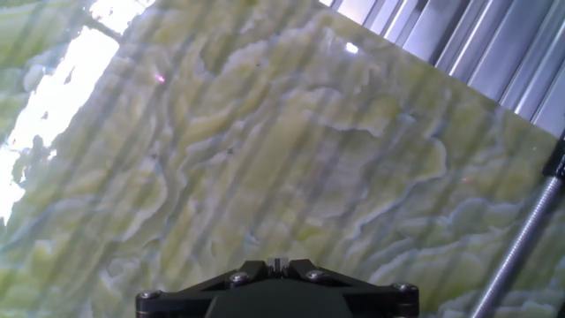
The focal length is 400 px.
**How far back from the lens is the surface at <270, 221>? [meters]**
0.429

**Along the viewing direction, how far away is the surface at <70, 299>? [meters]**
0.430

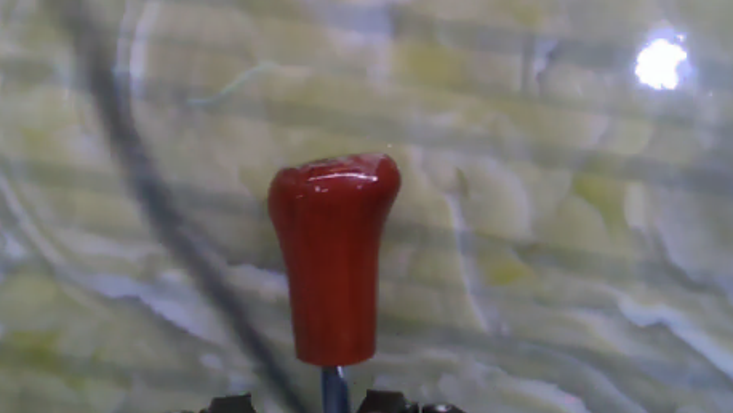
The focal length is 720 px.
**How far back from the lens is the surface at <404, 221>? [meters]**
0.295

**Along the viewing direction, how far away is the surface at <485, 36>? [meters]**
0.280

